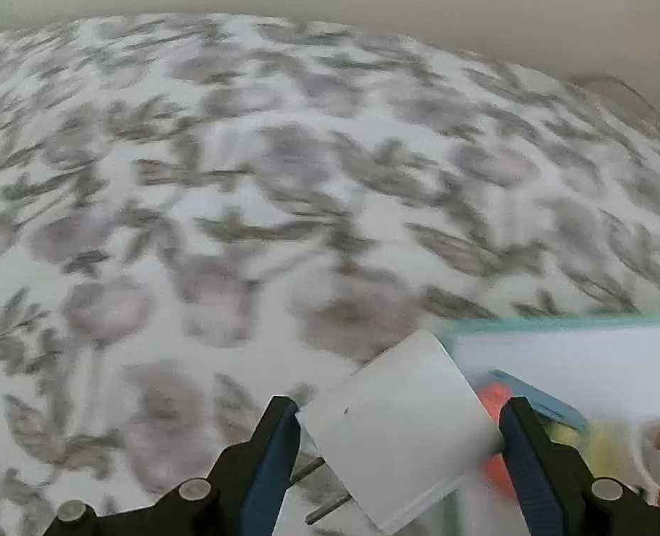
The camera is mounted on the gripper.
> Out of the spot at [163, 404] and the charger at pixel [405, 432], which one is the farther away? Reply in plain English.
Looks like the spot at [163, 404].
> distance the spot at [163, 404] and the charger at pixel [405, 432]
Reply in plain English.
Estimated: 6.8 inches.
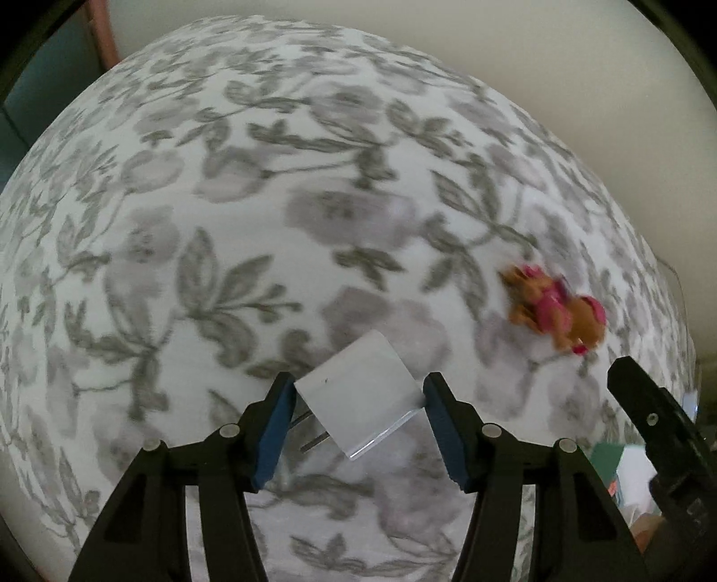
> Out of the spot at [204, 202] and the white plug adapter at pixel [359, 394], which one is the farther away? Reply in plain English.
Looks like the spot at [204, 202].
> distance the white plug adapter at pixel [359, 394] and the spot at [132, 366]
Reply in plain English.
Estimated: 5.0 inches.
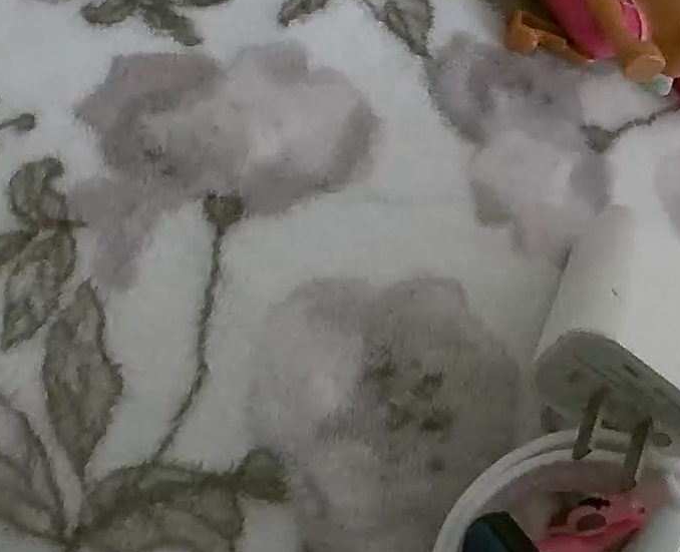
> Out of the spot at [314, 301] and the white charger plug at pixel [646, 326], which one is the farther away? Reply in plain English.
Looks like the spot at [314, 301].
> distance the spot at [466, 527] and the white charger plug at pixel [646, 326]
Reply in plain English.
Estimated: 2.1 inches.
